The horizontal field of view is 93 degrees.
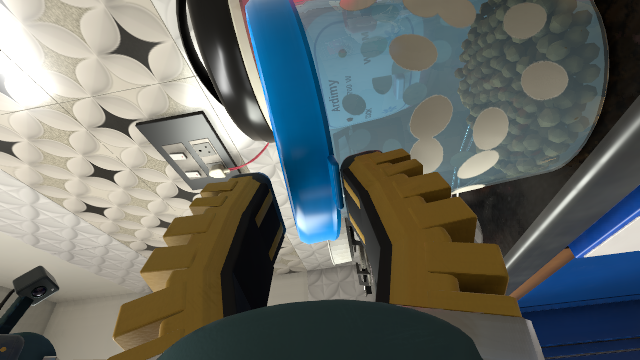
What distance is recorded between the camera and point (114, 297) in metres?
1.593

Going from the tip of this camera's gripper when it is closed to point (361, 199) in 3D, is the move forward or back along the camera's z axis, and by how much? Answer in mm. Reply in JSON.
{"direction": "back", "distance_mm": 23}

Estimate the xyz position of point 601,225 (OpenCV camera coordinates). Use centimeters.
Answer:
(18.9, 3.1, 20.3)

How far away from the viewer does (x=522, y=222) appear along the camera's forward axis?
21.6 centimetres

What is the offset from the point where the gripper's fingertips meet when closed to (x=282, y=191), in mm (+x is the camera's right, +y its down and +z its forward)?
(-113, 24, 825)

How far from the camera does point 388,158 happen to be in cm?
10.7

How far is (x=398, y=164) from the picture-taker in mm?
103

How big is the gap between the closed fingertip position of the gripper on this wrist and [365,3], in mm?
97

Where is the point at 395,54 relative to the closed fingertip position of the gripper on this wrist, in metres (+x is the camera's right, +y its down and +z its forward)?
(0.035, -0.064, 0.009)

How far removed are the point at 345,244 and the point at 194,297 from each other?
632 millimetres

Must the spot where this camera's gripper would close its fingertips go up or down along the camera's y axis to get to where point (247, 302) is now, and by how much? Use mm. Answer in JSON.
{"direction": "down", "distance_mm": 23}

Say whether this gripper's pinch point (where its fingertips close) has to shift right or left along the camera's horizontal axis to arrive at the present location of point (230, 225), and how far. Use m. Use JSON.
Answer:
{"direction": "left", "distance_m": 0.024}

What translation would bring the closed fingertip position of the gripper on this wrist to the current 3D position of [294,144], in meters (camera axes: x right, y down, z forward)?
(-0.007, -0.026, -0.002)

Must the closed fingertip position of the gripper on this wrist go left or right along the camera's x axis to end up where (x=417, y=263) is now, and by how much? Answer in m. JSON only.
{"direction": "right", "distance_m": 0.025}

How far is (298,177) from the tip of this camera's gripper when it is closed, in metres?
0.014

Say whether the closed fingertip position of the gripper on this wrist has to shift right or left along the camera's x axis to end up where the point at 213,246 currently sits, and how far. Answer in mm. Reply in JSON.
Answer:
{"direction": "left", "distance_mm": 27}

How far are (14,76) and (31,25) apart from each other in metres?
0.136

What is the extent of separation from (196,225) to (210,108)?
0.635 meters

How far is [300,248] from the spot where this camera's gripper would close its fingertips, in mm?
1203

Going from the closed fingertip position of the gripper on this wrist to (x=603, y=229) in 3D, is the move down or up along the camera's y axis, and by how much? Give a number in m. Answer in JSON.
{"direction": "down", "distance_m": 0.021}
